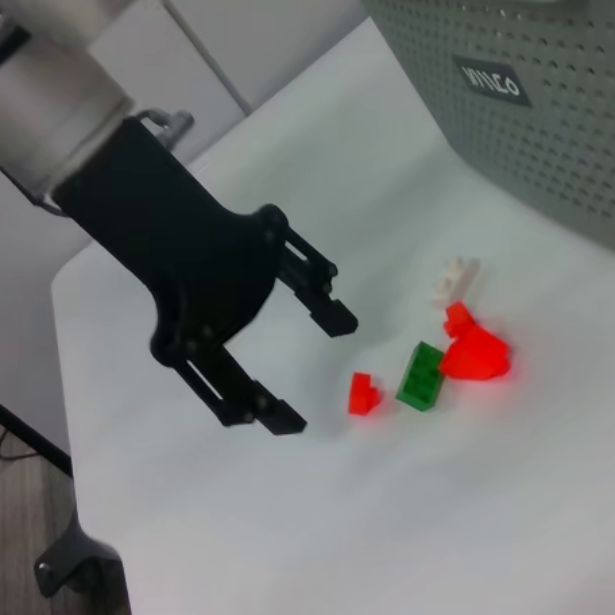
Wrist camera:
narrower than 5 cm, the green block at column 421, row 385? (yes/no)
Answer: Yes.
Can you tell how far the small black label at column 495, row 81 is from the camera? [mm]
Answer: I'd say 362 mm.
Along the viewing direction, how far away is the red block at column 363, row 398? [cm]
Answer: The red block at column 363, row 398 sits about 41.3 cm away.
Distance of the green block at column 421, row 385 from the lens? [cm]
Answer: 39.8 cm, roughly.
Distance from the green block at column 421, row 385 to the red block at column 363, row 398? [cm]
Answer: Somewhere around 3.3 cm.
